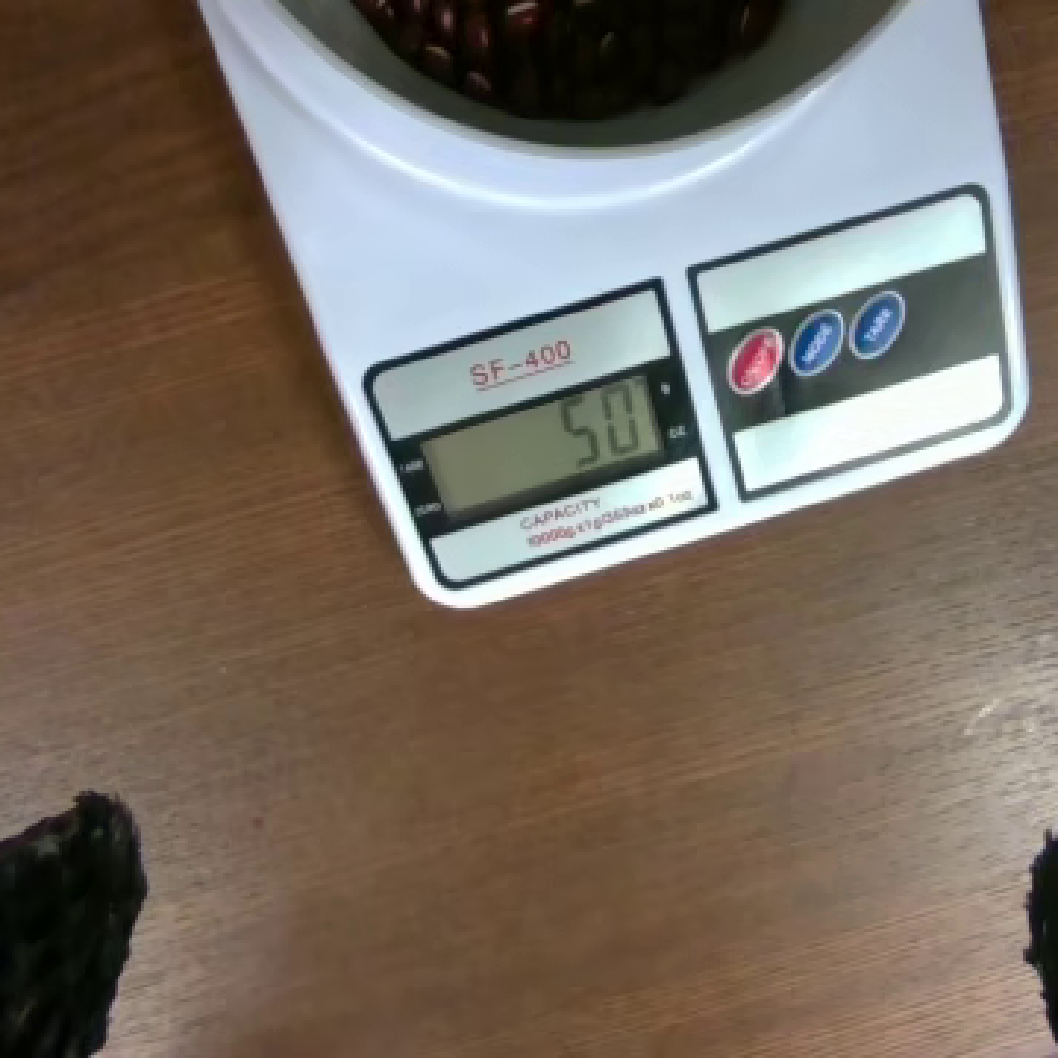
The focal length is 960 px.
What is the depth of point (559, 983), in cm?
27.4
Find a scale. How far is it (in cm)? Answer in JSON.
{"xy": [671, 333], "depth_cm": 21.1}
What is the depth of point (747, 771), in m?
0.262
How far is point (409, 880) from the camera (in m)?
0.262
